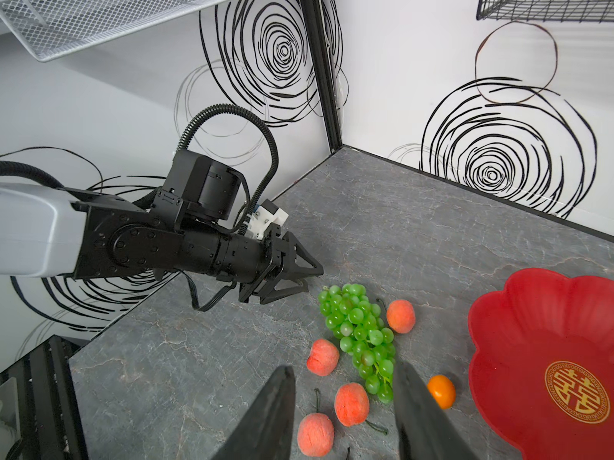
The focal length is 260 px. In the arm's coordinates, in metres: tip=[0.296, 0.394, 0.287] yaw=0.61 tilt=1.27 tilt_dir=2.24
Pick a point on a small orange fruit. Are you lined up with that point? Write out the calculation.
Small orange fruit: at (441, 387)
Where the gripper would land, going straight down: below the picture
Gap right in the picture ≈ 0.078 m
Gap up in the picture ≈ 0.060 m
Picture right, in the arm's axes = (cos(yaw), sin(yaw)) = (cos(0.61), sin(0.61)) = (0.820, 0.573)
Picture up, in the arm's axes = (-sin(yaw), cos(yaw)) = (-0.573, 0.820)
Move = gap right × picture right + gap up × picture up = 0.078 × (0.820, 0.573) + 0.060 × (-0.573, 0.820) = (0.030, 0.094) m
Target = tip + move = (0.296, 0.394) + (0.030, 0.094) = (0.326, 0.488) m
Length of the move = √(0.030² + 0.094²) = 0.099 m
Lined up (within 0.02 m)? 0.099 ≥ 0.02, so no
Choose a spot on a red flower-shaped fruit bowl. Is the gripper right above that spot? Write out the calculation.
Red flower-shaped fruit bowl: at (594, 380)
Where the gripper would land, going straight down: below the picture
Gap right in the picture ≈ 0.258 m
Gap up in the picture ≈ 0.065 m
Picture right, in the arm's axes = (cos(yaw), sin(yaw)) = (cos(0.61), sin(0.61)) = (0.820, 0.573)
Picture up, in the arm's axes = (-sin(yaw), cos(yaw)) = (-0.573, 0.820)
Move = gap right × picture right + gap up × picture up = 0.258 × (0.820, 0.573) + 0.065 × (-0.573, 0.820) = (0.174, 0.201) m
Target = tip + move = (0.296, 0.394) + (0.174, 0.201) = (0.470, 0.595) m
Length of the move = √(0.174² + 0.201²) = 0.266 m
Lined up (within 0.02 m)? 0.266 ≥ 0.02, so no
